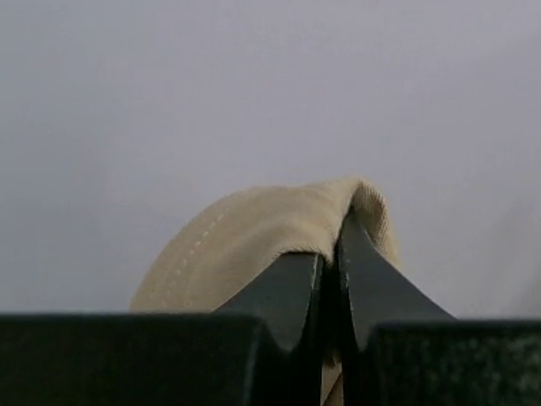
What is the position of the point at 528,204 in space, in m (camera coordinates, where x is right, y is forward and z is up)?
(0.219, 0.450, -0.002)

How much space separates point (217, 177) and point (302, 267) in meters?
0.255

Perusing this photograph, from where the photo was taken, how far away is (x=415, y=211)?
16.33 inches

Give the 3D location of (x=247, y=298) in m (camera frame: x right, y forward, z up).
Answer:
(-0.003, 0.090, -0.015)

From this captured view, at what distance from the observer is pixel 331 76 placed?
1.122ft

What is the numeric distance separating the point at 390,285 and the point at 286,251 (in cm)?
2.8

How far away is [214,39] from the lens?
31.3 centimetres

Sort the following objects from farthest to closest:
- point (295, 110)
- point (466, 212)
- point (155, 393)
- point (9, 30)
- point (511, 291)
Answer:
point (511, 291), point (466, 212), point (295, 110), point (9, 30), point (155, 393)

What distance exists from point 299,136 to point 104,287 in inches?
6.13

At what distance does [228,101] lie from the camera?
1.090ft

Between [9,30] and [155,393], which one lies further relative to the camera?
[9,30]

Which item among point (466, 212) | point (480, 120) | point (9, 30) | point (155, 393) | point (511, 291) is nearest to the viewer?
point (155, 393)

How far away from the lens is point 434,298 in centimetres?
46.9

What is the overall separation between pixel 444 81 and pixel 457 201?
103 mm

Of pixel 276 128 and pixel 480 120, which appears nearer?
pixel 276 128

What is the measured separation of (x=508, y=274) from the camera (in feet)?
1.593

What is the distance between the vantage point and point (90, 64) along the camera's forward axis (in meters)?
0.302

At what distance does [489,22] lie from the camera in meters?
0.357

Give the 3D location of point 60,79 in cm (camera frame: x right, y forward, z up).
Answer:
(-11.0, 30.2, 6.6)

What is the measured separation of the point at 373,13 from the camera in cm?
33.1

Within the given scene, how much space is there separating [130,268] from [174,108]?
0.110 m

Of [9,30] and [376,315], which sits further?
[9,30]

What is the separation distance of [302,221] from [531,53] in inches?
13.11
